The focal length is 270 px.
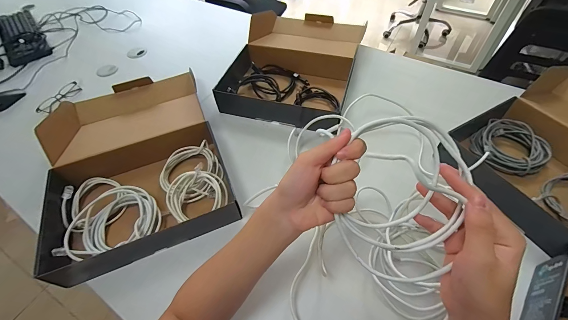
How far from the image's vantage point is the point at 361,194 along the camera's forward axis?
1.936 ft

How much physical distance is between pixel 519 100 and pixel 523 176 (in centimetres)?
19.3

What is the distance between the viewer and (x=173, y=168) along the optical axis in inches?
24.83

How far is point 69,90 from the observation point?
82.9 cm

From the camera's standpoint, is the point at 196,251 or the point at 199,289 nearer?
the point at 199,289

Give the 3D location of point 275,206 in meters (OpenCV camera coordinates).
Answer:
(-0.009, 0.053, 0.301)

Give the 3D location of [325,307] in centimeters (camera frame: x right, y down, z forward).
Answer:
(7.0, 24.9, 45.0)

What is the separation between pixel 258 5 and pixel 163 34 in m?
0.799

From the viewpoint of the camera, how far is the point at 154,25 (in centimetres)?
116.7

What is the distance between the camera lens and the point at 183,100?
2.553 ft

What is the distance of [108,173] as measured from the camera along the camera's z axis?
625mm

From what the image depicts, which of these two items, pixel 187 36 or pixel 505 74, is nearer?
pixel 505 74

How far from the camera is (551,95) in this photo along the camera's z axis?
0.741 metres

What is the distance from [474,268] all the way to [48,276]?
593mm

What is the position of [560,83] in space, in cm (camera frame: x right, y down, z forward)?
(76.9, -21.2, 74.2)

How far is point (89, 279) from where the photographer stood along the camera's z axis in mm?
481

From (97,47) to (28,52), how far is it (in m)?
0.222

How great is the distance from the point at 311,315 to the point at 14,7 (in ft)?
7.431

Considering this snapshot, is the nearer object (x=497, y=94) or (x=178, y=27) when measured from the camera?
(x=497, y=94)

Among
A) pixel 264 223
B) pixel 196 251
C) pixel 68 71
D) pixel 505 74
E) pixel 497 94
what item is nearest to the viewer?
pixel 264 223

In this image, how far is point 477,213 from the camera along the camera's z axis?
0.239 metres

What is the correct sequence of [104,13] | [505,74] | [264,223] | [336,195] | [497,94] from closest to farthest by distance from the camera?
1. [336,195]
2. [264,223]
3. [497,94]
4. [505,74]
5. [104,13]

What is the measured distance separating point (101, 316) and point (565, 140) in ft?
5.605
